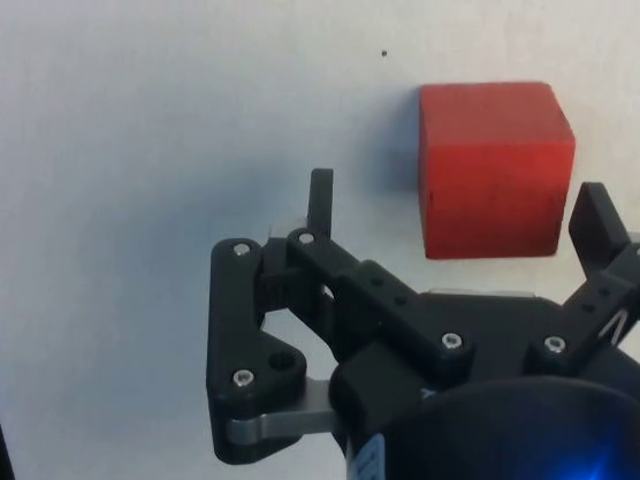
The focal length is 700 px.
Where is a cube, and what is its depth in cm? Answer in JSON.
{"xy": [492, 168], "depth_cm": 23.6}
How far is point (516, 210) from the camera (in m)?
0.247
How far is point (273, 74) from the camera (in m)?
0.269
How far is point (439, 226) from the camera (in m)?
0.253
